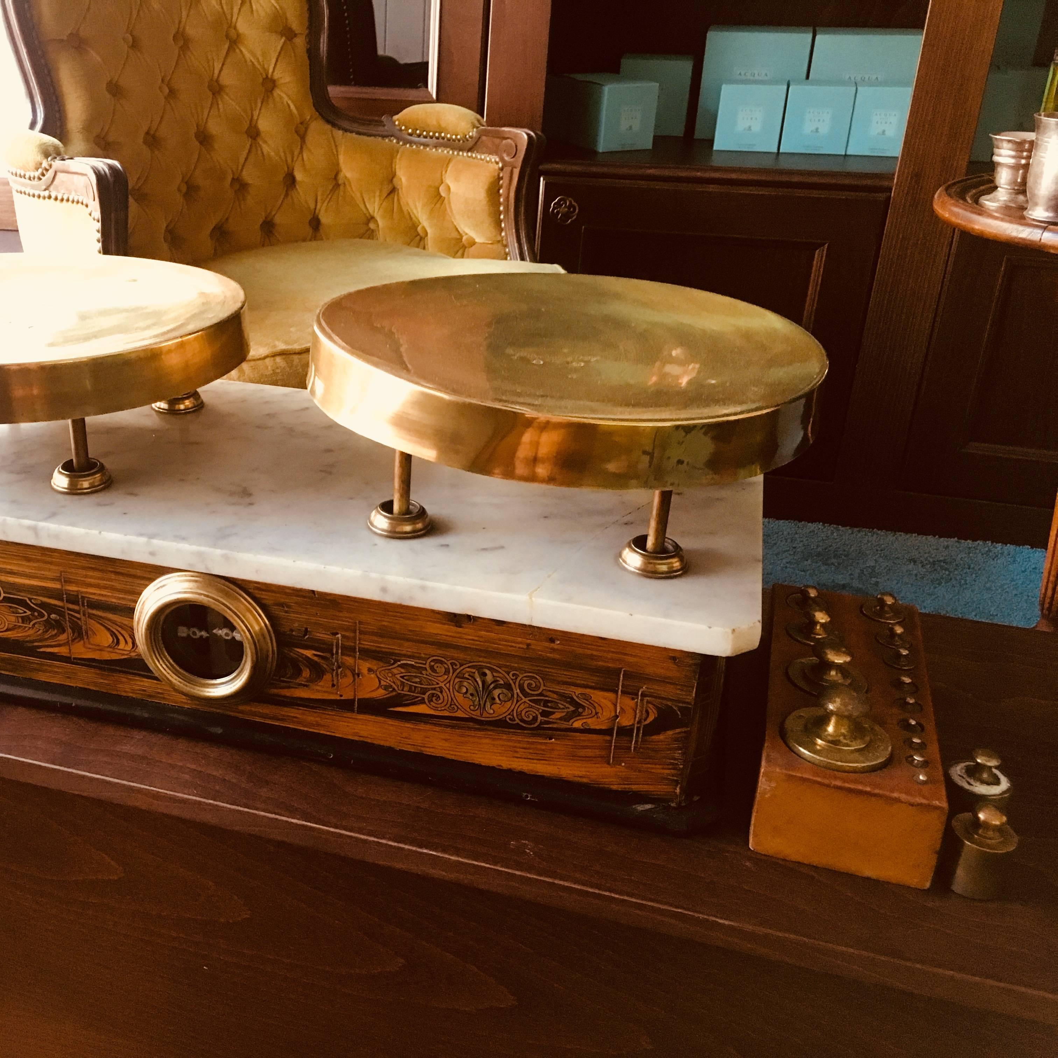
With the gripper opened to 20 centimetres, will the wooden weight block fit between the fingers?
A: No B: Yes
B
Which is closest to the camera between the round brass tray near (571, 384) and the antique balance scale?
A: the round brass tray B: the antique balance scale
A
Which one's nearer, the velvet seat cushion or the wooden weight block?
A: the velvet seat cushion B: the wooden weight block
B
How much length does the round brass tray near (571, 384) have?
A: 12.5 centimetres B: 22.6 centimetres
B
